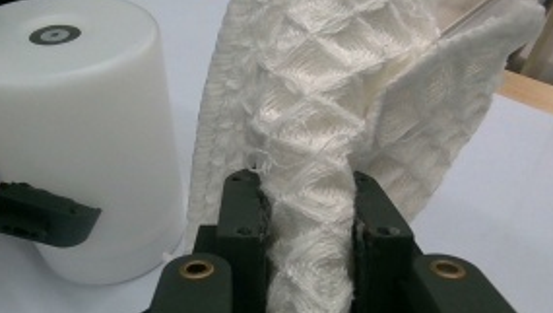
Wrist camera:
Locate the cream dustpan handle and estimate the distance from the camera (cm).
I can't tell, because I don't see any cream dustpan handle.
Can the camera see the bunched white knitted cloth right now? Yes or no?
yes
